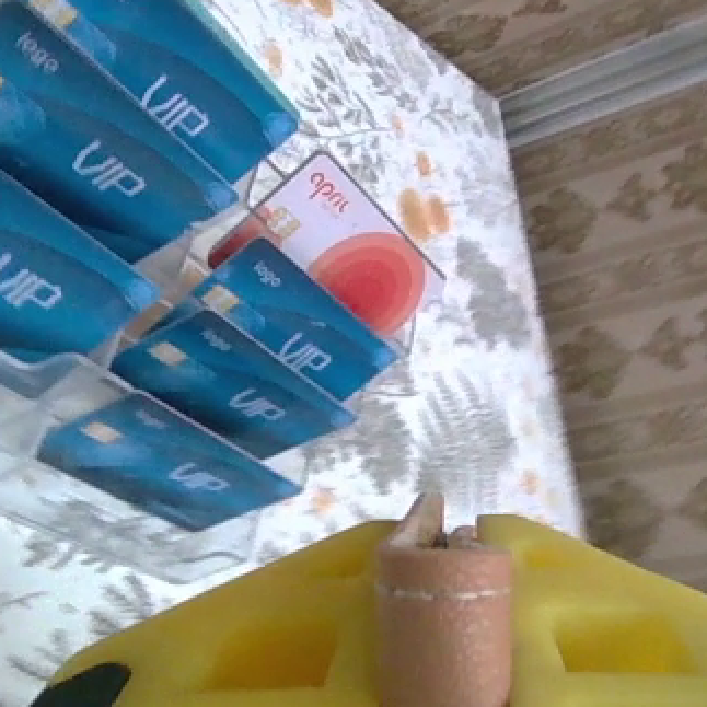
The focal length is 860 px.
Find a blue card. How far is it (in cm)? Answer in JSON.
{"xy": [259, 290], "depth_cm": 28.8}
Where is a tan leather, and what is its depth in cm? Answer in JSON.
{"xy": [445, 585], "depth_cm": 6.1}
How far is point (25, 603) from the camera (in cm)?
26.9
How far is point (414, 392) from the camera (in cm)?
53.0
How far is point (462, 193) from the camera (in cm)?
68.7
